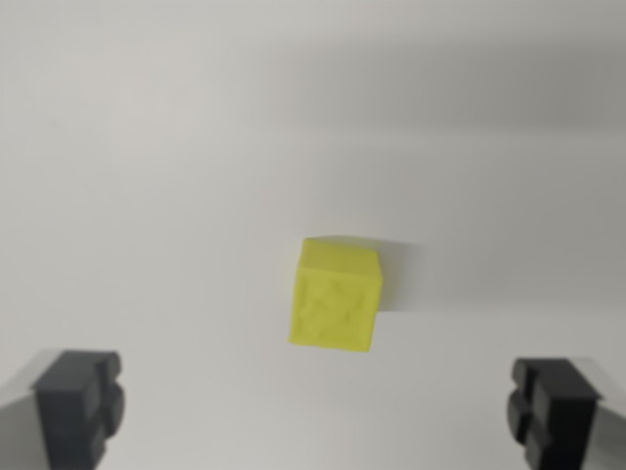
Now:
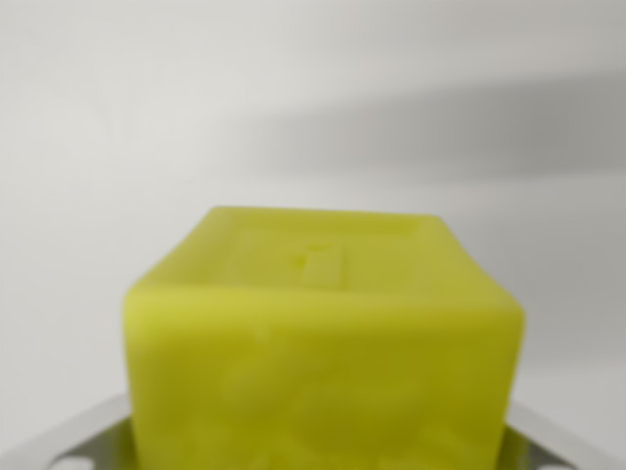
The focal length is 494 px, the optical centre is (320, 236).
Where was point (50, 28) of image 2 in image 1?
[76, 127]
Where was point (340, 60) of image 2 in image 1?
[358, 185]
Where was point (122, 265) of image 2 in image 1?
[129, 345]
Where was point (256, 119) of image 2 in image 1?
[271, 229]
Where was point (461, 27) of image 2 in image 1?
[478, 168]
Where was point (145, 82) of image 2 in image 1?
[166, 186]
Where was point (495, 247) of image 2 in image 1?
[487, 363]
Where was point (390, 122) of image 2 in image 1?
[400, 245]
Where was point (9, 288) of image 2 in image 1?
[19, 354]
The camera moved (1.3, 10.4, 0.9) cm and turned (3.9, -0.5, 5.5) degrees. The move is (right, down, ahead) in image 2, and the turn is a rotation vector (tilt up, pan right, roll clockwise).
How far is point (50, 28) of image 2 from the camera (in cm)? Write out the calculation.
Match in image 1: (76, 127)
Lens distortion: small
Without the rotation = (76, 127) rotated by (-3.9, 0.5, -5.5) degrees = (76, 185)
Disparity in y = 185 − 28 = 157 px
Pixels from centre = 185 − 236 = -51 px
Depth = (focal length × move down − pixels from centre × move ahead) / disparity = (494 × 10.4 − (-51) × 0.9) / 157 = (5137.6 − (-45.9)) / 157 = 5183.5 / 157 = 33.0 cm
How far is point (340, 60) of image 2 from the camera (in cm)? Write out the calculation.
Match in image 1: (358, 185)
Lens distortion: small
Without the rotation = (358, 185) rotated by (-3.9, 0.5, -5.5) degrees = (359, 215)
Disparity in y = 215 − 60 = 155 px
Pixels from centre = 215 − 236 = -21 px
Depth = (focal length × move down − pixels from centre × move ahead) / disparity = (494 × 10.4 − (-21) × 0.9) / 155 = (5137.6 − (-18.9)) / 155 = 5156.5 / 155 = 33.3 cm
